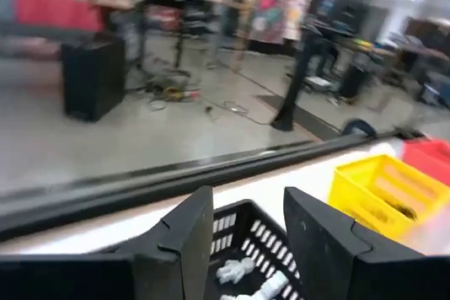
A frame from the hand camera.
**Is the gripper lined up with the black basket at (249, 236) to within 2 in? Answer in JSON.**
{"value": false}

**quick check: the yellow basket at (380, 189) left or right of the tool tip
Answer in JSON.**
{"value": "right"}

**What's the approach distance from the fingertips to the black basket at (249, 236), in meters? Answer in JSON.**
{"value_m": 0.12}

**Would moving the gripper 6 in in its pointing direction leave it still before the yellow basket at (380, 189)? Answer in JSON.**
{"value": true}

